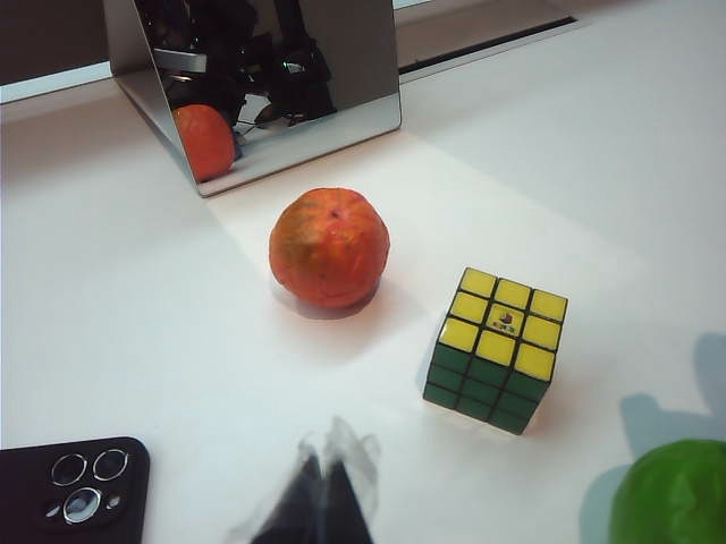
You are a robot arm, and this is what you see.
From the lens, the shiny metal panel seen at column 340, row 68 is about 418 millimeters away.
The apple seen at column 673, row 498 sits 228 millimeters from the camera.
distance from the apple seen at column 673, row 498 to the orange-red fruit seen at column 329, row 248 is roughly 203 millimeters
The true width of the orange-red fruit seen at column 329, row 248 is 71 millimeters.
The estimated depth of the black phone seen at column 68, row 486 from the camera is 246 millimeters.
